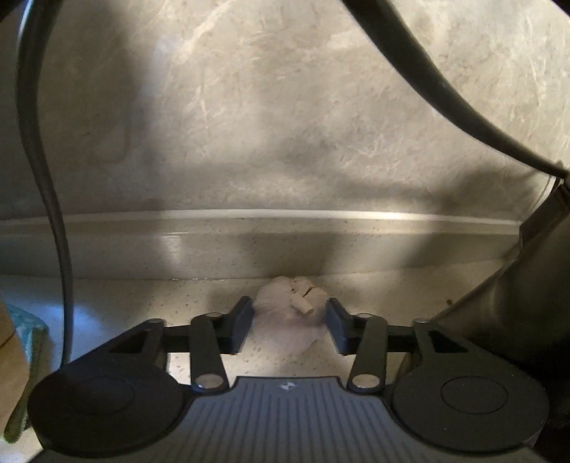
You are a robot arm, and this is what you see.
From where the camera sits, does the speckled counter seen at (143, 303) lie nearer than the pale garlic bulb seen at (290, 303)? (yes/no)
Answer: No
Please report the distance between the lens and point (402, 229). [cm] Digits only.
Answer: 19.4
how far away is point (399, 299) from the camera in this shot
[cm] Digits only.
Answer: 21.8
